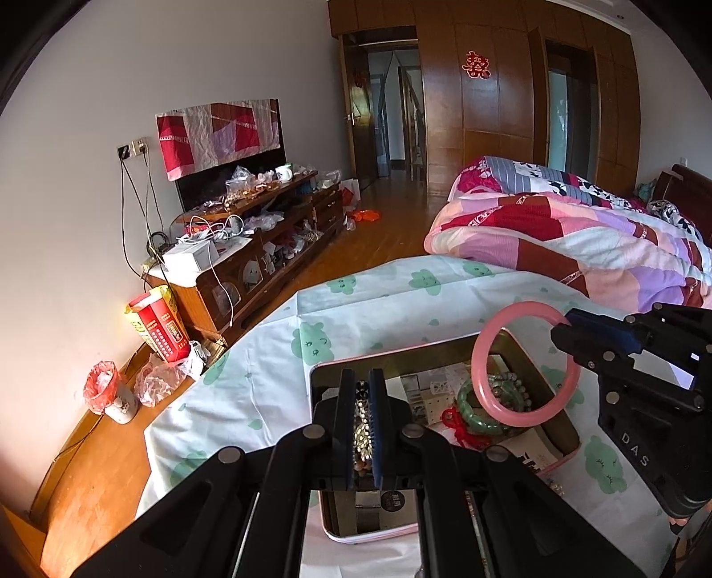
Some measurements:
> The spot at (469, 95) or the spot at (160, 449), which one's closer?
the spot at (160, 449)
> Please compare the spot at (461, 85) and the spot at (232, 258) and say which is nearer to the camera.
the spot at (232, 258)
> how far away is the spot at (382, 246) from the camera in this shot
1.91 metres
> Camera distance of the spot at (298, 93)?
1.76 metres
